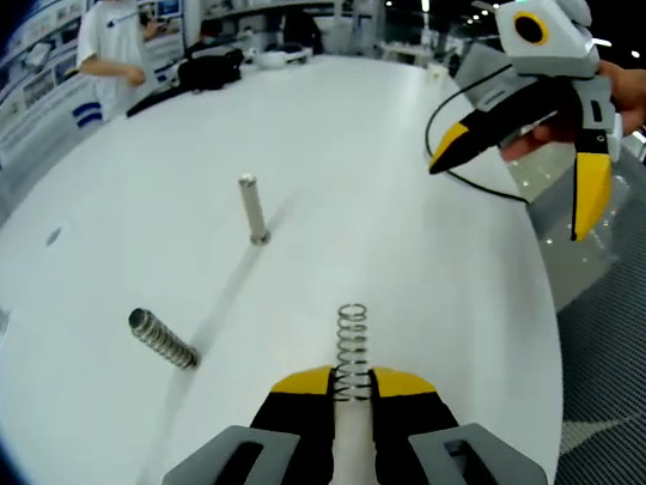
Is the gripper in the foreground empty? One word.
No
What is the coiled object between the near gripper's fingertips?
A metal spring
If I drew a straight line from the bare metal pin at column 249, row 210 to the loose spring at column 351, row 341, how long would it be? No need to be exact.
Approximately 11 cm.
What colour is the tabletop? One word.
White
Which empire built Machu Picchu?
Machu Picchu was built by the Inca Empire.
